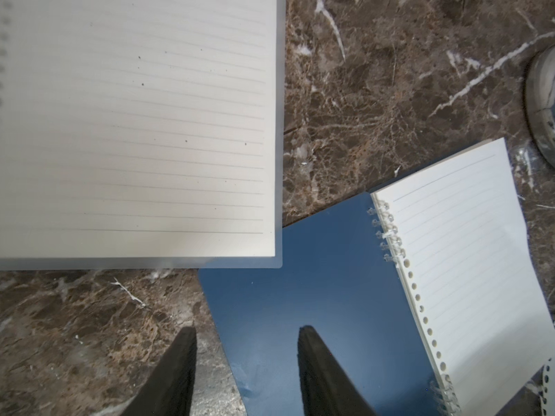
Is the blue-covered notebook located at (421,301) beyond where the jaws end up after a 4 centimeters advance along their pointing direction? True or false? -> true
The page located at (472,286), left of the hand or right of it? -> For alignment with the page located at (472,286), the direction of travel is right.
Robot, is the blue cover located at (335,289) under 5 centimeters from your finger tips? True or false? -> false
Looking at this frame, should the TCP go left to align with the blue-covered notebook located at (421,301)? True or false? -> false
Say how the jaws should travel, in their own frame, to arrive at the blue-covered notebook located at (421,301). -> In gripper coordinates, the offset from the fingertips to the blue-covered notebook located at (421,301) is 15.0 centimeters to the right, 7.0 centimeters down and 8.2 centimeters forward.
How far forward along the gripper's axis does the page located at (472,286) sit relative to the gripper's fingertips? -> The forward offset of the page located at (472,286) from the gripper's fingertips along the gripper's axis is 9.9 centimeters.
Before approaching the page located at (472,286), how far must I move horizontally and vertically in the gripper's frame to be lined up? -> In the tool frame, pointing the fingers straight at the page located at (472,286) calls for a shift of 20.9 centimeters to the right and 7.1 centimeters down.
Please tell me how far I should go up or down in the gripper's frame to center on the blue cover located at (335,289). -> In the gripper frame, the vertical correction needed to align with the blue cover located at (335,289) is 4.8 centimeters down.
